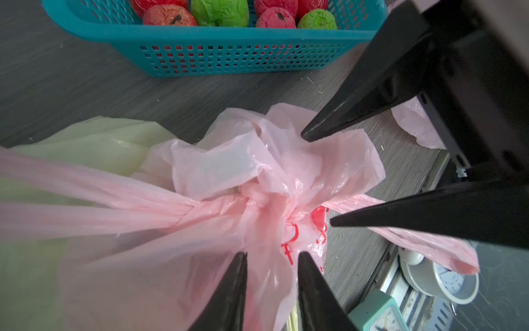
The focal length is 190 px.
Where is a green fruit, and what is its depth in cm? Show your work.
Position in the image: (318, 18)
Opposite edges: (301, 18), (334, 19)
Apparent size = sqrt((334 - 301)^2 + (19 - 18)^2) = 33 px
True size ≈ 4.9 cm
Depth = focal length * true size / apparent size = 190 * 4.9 / 33 = 28.2 cm
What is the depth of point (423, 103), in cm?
11.3
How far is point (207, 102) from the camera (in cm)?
25.8
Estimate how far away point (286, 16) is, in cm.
25.3
